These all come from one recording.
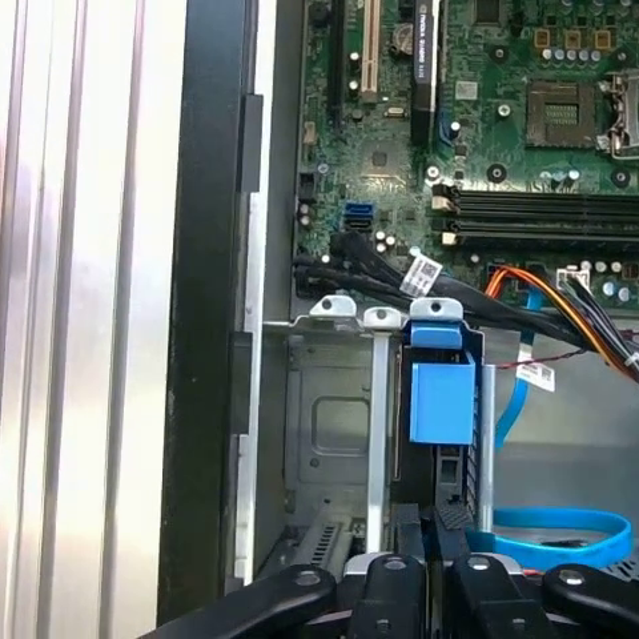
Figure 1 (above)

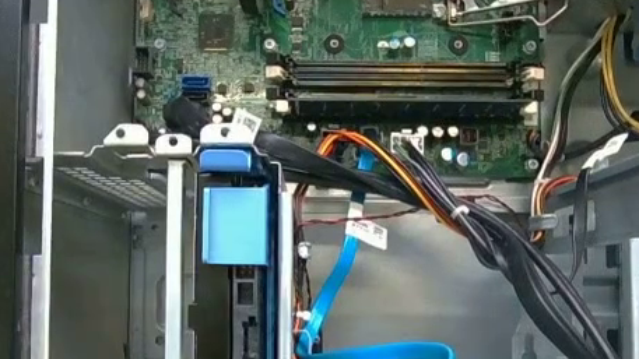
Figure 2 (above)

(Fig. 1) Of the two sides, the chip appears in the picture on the right.
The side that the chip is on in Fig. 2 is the left.
